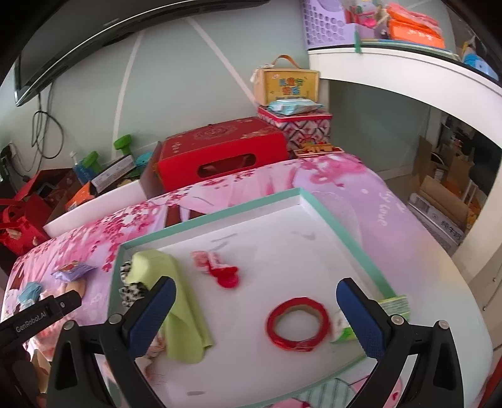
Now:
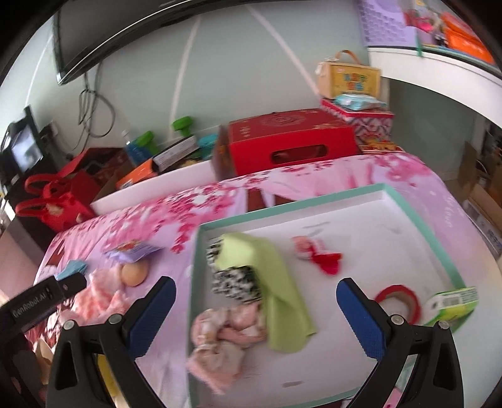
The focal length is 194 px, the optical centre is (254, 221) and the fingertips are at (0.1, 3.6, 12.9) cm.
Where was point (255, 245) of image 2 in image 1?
[152, 262]
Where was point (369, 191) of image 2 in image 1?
[284, 197]
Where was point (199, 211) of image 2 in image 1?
[126, 230]
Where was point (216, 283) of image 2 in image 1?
[121, 298]
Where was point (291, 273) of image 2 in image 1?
[190, 287]
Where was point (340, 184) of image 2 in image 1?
[257, 193]
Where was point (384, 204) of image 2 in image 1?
[301, 210]
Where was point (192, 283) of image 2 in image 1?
[109, 299]
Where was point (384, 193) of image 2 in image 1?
[301, 198]
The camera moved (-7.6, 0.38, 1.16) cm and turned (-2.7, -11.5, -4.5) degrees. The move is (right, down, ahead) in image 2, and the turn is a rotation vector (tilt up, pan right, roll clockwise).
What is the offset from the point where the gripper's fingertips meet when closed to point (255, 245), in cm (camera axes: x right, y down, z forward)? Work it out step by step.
In image 1: (152, 262)
Lens distortion: too large to triangulate
Depth by eye ≈ 20.0 cm
Right of the camera = (x - centre x) * depth / focal length = (255 - 254) * 20.0 / 194 = 0.1 cm
Down from the camera = (y - centre y) * depth / focal length = (245 - 221) * 20.0 / 194 = 2.5 cm
Offset = (right, down, depth) - fingertips = (0.1, 2.5, 20.0) - (0.1, 3.6, 12.9) = (0.0, -1.1, 7.1) cm
Between the fingers? no
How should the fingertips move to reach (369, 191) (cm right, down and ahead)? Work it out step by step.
In image 1: (284, 197)
Lens distortion: too large to triangulate
Depth by eye ≈ 25.6 cm
Right of the camera ≈ 17.7 cm
Down from the camera ≈ -4.6 cm
Offset = (right, down, depth) - fingertips = (17.7, -4.6, 25.6) - (0.1, 3.6, 12.9) = (17.6, -8.2, 12.7) cm
Between the fingers? no
